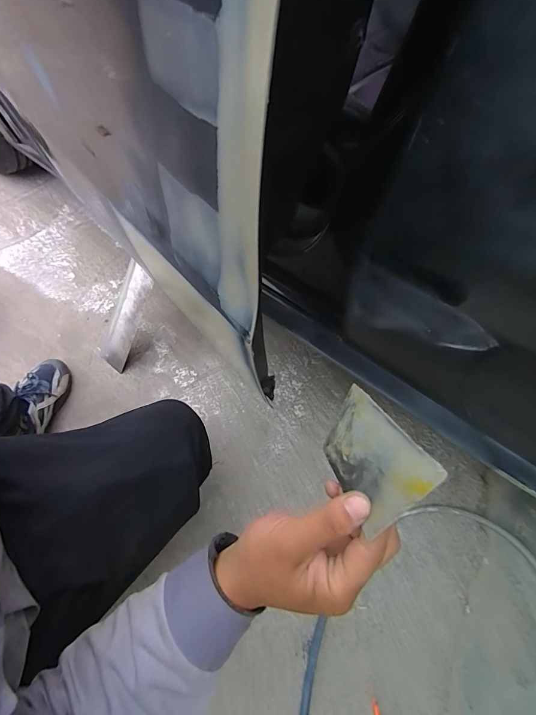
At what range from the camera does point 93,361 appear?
2.882ft

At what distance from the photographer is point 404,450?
0.718 feet

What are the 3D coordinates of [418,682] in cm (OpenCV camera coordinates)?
(27.1, 58.9, 59.0)

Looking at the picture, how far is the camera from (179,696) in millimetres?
239

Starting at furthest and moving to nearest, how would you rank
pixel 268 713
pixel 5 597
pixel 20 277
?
pixel 20 277 → pixel 268 713 → pixel 5 597

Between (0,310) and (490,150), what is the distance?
1144 millimetres

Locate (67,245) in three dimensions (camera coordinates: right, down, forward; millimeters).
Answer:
(-643, -354, 1095)

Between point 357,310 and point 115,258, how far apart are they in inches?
34.03

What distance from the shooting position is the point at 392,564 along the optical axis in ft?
2.291

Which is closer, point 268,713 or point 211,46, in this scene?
point 211,46

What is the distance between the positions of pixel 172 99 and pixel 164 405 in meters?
0.469

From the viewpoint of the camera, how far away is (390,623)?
63.7 centimetres

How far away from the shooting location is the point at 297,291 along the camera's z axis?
630 millimetres

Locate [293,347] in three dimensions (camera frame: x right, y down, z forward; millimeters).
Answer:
(70, -25, 948)

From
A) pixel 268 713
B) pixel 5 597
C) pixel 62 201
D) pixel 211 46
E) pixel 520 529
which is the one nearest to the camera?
pixel 211 46

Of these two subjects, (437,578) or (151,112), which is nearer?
(151,112)

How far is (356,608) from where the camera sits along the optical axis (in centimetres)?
64.9

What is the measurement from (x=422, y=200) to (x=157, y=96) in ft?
0.792

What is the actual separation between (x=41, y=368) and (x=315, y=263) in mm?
684

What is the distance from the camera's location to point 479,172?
29.1 centimetres

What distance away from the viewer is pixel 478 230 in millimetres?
325

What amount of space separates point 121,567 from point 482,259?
0.548 metres

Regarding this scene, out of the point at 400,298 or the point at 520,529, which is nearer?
the point at 400,298
